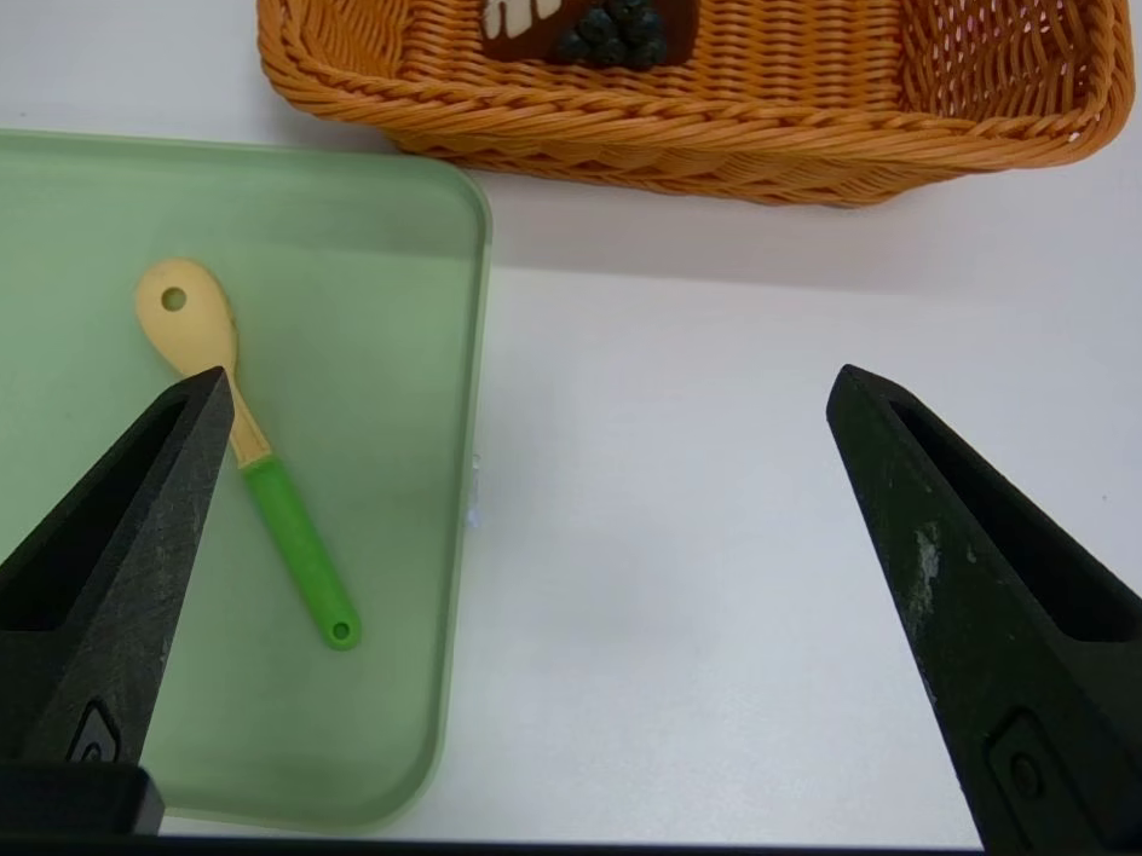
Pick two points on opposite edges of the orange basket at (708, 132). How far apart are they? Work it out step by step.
Physical size ~ 28.1 cm
Edge pixels: (282, 96), (1134, 96)
Size in the image = 1134 - 282 = 852 px
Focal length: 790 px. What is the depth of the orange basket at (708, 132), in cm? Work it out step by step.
Distance = focal length * physical size / size in the image = 790 * 28.1 / 852 = 26.1 cm
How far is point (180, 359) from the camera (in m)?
0.316
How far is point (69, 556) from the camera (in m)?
0.085
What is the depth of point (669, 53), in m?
0.338
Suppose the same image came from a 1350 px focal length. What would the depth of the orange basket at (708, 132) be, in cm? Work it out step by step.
Distance = focal length * physical size / size in the image = 1350 * 28.1 / 852 = 44.5 cm
